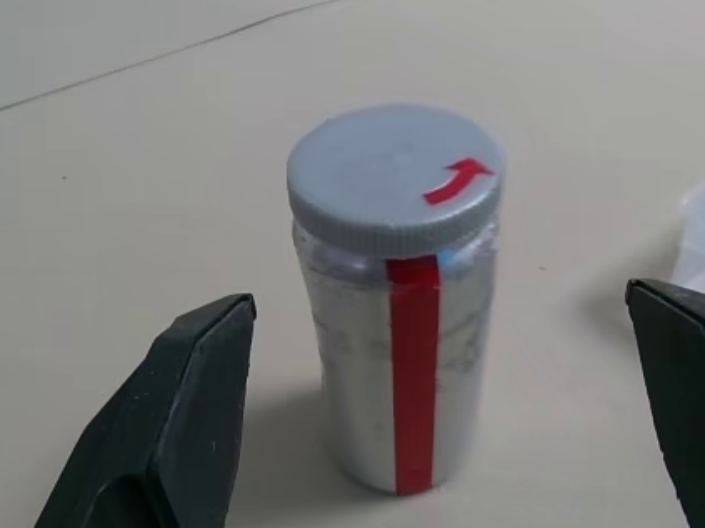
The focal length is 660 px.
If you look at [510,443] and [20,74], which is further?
[20,74]

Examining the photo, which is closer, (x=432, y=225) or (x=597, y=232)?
(x=432, y=225)

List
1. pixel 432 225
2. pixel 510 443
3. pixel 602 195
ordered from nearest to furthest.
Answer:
pixel 432 225
pixel 510 443
pixel 602 195

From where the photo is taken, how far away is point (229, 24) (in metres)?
0.472

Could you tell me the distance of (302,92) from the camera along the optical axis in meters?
0.402

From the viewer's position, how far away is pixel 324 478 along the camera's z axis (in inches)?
8.35

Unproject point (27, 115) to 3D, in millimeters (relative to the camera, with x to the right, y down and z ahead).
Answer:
(-183, -84, 385)

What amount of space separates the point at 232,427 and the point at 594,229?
9.49 inches

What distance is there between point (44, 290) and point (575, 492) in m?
0.222

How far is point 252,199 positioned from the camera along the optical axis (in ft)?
1.062

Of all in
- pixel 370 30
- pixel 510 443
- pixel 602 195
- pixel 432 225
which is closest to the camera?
pixel 432 225

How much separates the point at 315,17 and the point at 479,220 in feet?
1.249

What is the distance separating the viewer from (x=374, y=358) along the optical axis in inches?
6.34

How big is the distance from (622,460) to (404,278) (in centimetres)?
12.4

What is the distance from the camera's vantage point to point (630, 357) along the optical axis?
246 mm

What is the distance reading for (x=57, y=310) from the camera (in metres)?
0.271

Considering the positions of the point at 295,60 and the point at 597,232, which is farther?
the point at 295,60

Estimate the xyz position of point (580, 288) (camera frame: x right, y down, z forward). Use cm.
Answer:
(9.7, 1.1, 27.3)

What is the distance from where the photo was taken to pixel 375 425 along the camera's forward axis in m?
0.181

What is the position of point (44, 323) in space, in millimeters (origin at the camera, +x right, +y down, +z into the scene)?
(-121, 24, 266)

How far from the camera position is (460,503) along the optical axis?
8.06 inches

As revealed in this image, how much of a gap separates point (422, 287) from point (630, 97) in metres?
0.307

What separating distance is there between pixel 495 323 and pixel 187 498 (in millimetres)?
193
